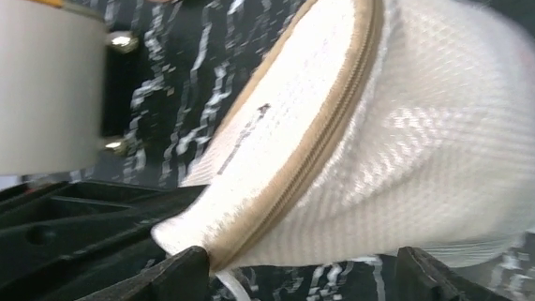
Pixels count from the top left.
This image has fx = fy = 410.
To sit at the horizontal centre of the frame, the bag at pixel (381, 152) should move left.
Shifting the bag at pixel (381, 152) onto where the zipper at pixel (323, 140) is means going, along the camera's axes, 21 mm left, 3 mm up and 9 mm back.
